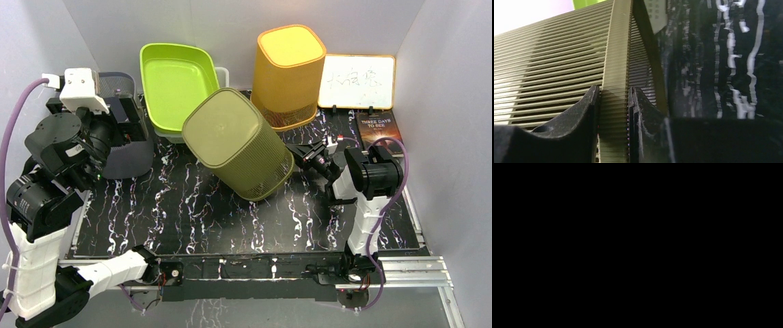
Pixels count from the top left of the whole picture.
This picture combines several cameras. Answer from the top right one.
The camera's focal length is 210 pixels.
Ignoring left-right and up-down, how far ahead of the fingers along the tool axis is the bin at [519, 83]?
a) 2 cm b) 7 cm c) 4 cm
a
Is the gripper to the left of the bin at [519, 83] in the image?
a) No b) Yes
a
